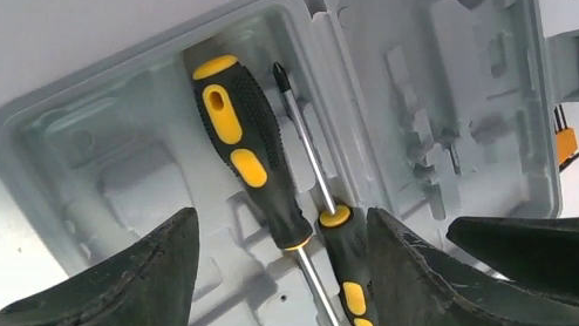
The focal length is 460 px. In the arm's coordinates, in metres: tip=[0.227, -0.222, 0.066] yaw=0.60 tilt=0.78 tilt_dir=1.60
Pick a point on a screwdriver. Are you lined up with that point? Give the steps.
Screwdriver: at (236, 113)
Where the gripper would land if lowered straight down: (226, 182)
Offset right in the image ≈ -0.002 m
Offset up in the image ≈ 0.032 m
Image right, in the arm's axes = (cos(yaw), sin(yaw)) = (cos(0.60), sin(0.60)) = (0.825, 0.565)
Image up, in the arm's axes = (-sin(yaw), cos(yaw)) = (-0.565, 0.825)
Move = offset right · image right + offset up · image up = -0.002 · (0.825, 0.565) + 0.032 · (-0.565, 0.825) = (-0.020, 0.025) m
Goal = tip + move = (0.227, -0.222) + (-0.020, 0.025) = (0.207, -0.197) m
Distance to move = √((-0.020)² + 0.025²) = 0.032 m
Lined up (within 0.02 m)? 0.032 ≥ 0.02, so no
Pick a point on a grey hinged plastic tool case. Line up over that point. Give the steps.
Grey hinged plastic tool case: at (429, 77)
Where the gripper would land if lowered straight down: (226, 182)
Offset right in the image ≈ 0.109 m
Offset up in the image ≈ 0.039 m
Image right, in the arm's axes = (cos(yaw), sin(yaw)) = (cos(0.60), sin(0.60)) = (0.825, 0.565)
Image up, in the arm's axes = (-sin(yaw), cos(yaw)) = (-0.565, 0.825)
Move = offset right · image right + offset up · image up = 0.109 · (0.825, 0.565) + 0.039 · (-0.565, 0.825) = (0.068, 0.094) m
Goal = tip + move = (0.227, -0.222) + (0.068, 0.094) = (0.295, -0.128) m
Distance to move = √(0.068² + 0.094²) = 0.116 m
Lined up already (within 0.02 m)? 0.116 ≥ 0.02, so no
